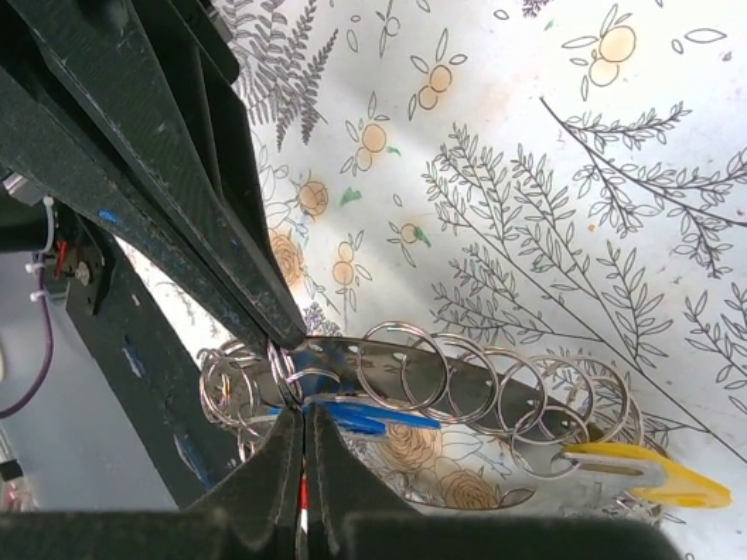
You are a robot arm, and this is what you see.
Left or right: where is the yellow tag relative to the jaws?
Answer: right
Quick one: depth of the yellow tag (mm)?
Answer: 161
